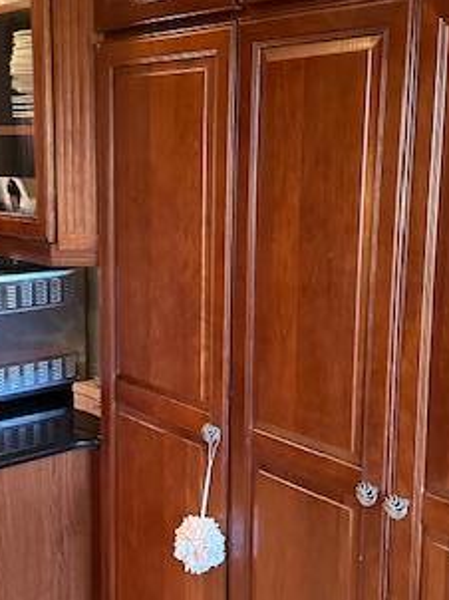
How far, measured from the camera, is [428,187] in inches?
54.3

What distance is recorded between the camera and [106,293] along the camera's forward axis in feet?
6.66

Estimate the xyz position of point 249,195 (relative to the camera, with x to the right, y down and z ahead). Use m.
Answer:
(0.05, -0.19, 1.66)

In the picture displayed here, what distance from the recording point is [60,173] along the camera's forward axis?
2.00 m

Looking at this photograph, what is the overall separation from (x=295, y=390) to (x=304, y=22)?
647mm

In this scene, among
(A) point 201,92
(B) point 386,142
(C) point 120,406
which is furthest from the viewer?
(C) point 120,406

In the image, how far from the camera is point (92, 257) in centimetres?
205

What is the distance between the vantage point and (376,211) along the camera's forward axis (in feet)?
4.76

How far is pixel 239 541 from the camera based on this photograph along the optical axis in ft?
5.86

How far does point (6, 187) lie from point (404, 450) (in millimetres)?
1227

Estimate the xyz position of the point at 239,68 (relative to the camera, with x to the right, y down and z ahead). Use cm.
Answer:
(3, -43, 164)

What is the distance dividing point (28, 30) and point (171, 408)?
0.94 meters

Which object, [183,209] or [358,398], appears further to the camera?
[183,209]

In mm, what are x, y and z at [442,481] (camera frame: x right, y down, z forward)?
(340, 286, 1418)

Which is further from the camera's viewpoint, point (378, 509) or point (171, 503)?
point (171, 503)

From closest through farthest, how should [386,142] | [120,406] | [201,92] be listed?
[386,142]
[201,92]
[120,406]

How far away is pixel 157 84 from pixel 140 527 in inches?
39.5

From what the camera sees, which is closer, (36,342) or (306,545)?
(306,545)

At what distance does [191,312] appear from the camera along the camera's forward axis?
5.94ft

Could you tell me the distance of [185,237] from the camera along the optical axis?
5.90 feet

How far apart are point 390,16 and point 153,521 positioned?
1.20 m

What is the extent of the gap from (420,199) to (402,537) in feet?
1.82

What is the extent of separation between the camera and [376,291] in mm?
1462
